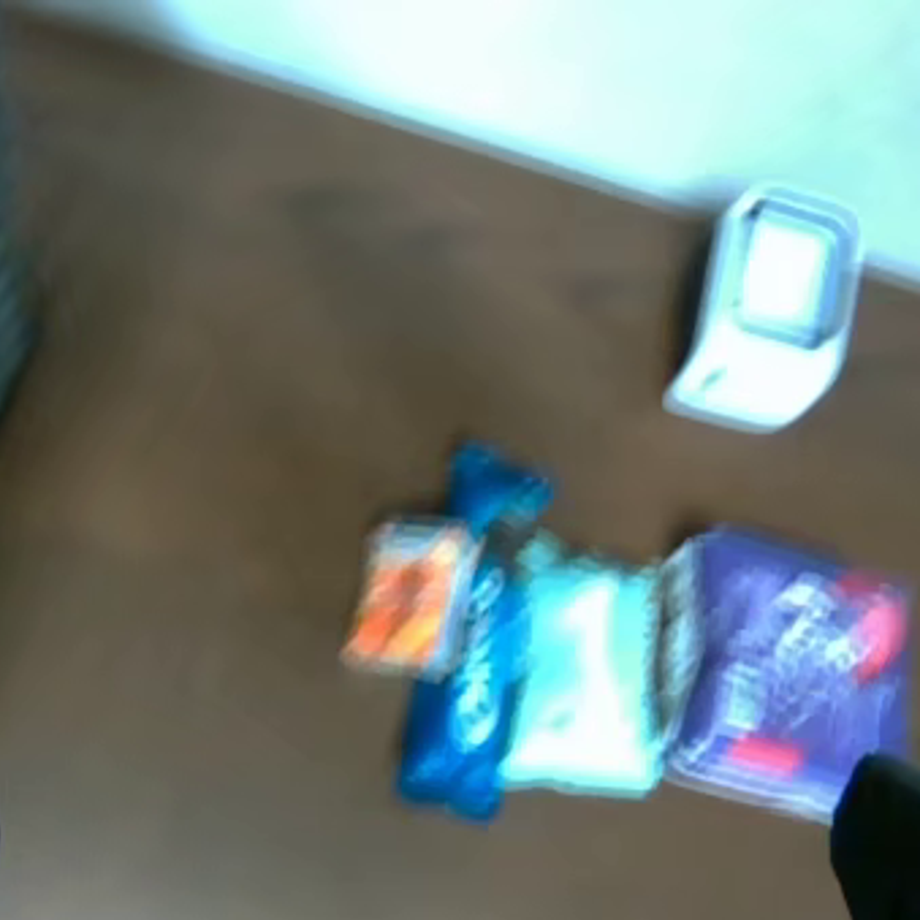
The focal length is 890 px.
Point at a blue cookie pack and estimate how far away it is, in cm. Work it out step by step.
Position in the image: (465, 704)
Endpoints: (446, 804), (504, 461)
Size in pixels = √((504 - 446)² + (804 - 461)²) = 348 px
Physical size ≈ 18.8 cm
Distance from the camera = focal length · physical size / size in pixels = 890 · 18.8 / 348 = 48.1 cm
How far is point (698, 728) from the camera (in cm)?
44.2
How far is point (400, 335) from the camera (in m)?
0.549
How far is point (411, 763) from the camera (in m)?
0.438
